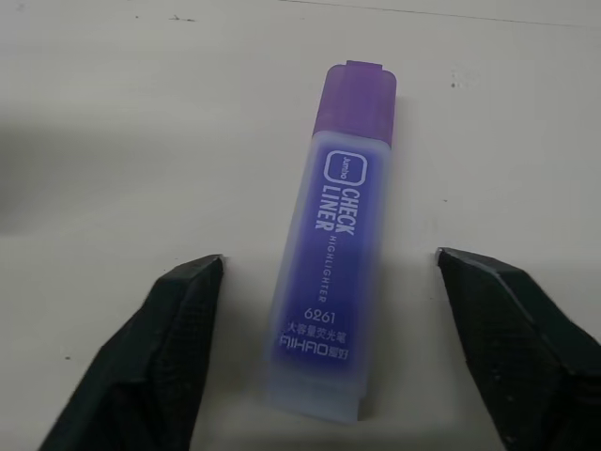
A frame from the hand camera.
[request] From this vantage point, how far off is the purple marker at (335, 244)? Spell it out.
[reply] nine centimetres
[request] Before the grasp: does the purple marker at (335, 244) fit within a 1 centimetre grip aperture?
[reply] no
